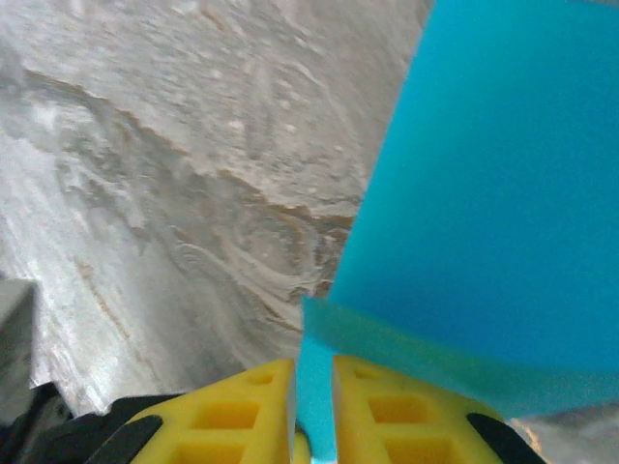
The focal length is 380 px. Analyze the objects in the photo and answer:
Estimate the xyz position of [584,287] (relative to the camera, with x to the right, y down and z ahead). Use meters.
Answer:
(0.045, 0.009, 0.062)

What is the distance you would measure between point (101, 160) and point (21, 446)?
126mm

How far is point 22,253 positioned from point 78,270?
127 mm

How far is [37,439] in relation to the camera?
0.409ft

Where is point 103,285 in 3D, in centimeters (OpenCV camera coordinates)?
(-12.7, 3.3, 23.0)

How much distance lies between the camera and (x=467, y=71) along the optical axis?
0.241ft

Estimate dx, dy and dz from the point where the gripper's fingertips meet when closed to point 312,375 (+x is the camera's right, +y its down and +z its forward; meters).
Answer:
(0.000, 0.014, 0.036)

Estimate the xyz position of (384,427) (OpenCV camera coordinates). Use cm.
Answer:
(1.2, 3.1, 6.0)

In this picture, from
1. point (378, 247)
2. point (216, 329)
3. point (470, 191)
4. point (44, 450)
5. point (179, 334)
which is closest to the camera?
point (470, 191)

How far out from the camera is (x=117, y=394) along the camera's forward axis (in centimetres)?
26.5

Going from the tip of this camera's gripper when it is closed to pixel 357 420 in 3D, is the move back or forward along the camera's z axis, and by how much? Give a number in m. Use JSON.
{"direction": "back", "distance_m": 0.031}

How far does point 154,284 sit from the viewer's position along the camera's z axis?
18.8 centimetres

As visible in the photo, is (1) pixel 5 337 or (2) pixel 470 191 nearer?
(2) pixel 470 191

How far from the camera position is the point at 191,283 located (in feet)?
0.54

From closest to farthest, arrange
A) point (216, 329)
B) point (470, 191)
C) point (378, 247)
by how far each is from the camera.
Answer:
point (470, 191) → point (378, 247) → point (216, 329)

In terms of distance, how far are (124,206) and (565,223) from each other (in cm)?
18.4

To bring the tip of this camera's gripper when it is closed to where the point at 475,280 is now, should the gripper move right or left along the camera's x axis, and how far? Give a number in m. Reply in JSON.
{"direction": "right", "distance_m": 0.031}

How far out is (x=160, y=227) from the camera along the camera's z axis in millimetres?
170

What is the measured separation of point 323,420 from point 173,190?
10.5 cm

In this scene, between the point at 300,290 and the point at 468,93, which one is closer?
the point at 468,93

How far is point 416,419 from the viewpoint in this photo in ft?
0.24

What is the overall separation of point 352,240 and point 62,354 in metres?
0.34

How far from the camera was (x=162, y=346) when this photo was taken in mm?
199

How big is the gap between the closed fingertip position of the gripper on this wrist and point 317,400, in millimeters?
43

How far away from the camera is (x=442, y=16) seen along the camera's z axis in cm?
7.6

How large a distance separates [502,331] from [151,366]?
0.658 ft

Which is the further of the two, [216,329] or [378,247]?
[216,329]
